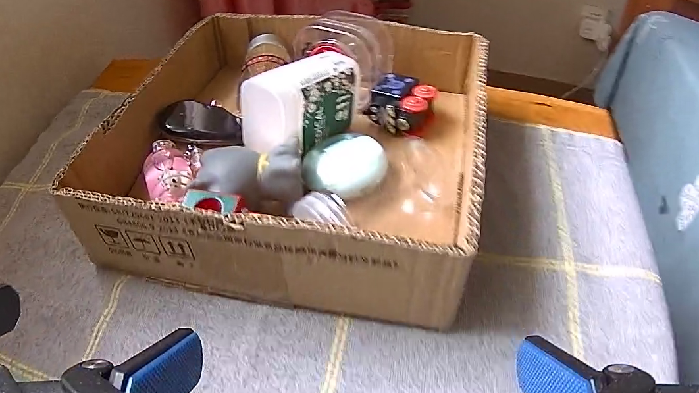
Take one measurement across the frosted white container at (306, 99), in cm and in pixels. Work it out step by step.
Physical span ≈ 6.0 cm
Opposite edges: (287, 65), (315, 145)
Span in pixels = √((315 - 287)² + (145 - 65)²) = 85 px
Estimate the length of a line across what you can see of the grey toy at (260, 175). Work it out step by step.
Physical span ≈ 7.0 cm
Opposite edges: (191, 185), (301, 170)
Span in pixels = √((301 - 191)² + (185 - 170)²) = 111 px
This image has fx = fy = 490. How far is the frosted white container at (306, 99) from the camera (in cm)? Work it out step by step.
Depth = focal length · physical span / span in pixels = 490 · 6.0 / 85 = 34.6 cm
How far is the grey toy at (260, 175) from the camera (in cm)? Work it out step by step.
Depth = focal length · physical span / span in pixels = 490 · 7.0 / 111 = 30.9 cm
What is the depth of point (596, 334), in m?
0.29
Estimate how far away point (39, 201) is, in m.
0.35
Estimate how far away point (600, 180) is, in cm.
38.6
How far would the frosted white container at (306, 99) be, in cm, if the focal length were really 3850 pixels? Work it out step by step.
Depth = focal length · physical span / span in pixels = 3850 · 6.0 / 85 = 271.8 cm
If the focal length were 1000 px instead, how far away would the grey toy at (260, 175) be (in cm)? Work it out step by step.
Depth = focal length · physical span / span in pixels = 1000 · 7.0 / 111 = 63.1 cm
